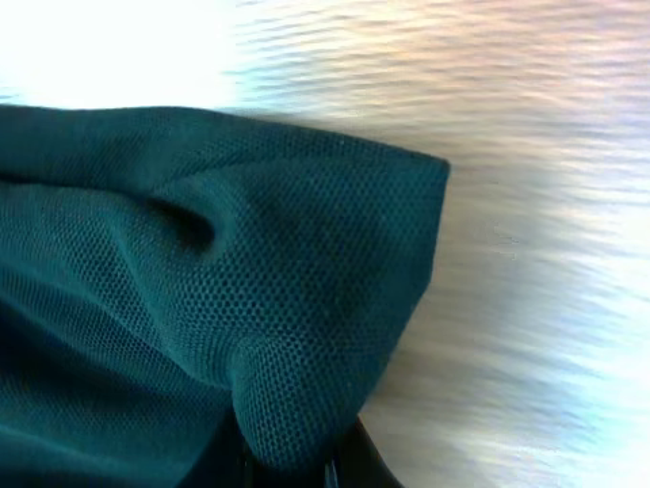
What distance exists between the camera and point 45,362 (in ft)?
0.384

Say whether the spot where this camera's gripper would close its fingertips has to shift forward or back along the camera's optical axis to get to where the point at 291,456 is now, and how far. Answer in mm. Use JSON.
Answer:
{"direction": "back", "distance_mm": 18}

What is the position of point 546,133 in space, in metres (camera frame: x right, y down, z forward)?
(0.040, -0.020, 0.083)

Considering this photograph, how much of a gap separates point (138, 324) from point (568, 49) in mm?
106

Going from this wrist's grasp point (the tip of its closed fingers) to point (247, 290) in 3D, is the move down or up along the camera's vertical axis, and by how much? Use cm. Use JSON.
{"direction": "up", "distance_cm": 2.6}

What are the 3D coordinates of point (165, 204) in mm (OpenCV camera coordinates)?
(-38, -9, 102)

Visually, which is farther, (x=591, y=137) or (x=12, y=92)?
(x=12, y=92)

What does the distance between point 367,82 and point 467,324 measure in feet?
0.175

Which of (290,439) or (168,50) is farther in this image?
(168,50)

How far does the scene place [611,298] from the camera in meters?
0.085

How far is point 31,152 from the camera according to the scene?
0.110 metres

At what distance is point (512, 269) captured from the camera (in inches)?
3.48

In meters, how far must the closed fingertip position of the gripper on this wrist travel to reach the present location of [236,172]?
0.052

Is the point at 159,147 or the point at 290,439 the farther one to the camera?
the point at 159,147

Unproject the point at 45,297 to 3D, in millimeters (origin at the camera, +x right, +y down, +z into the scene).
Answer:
(-75, 14, 113)

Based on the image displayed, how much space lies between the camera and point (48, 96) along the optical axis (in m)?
0.108

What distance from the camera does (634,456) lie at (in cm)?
8.9

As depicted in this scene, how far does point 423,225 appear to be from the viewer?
8.7 cm

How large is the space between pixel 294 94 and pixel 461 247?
0.047 metres

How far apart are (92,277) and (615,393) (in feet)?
0.377

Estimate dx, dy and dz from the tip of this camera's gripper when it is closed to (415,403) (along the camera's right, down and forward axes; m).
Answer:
(0.026, 0.000, 0.003)

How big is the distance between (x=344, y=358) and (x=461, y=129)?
0.049 metres

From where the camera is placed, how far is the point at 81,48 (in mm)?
103

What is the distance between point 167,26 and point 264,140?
36mm

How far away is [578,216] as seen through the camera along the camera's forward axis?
0.084 meters
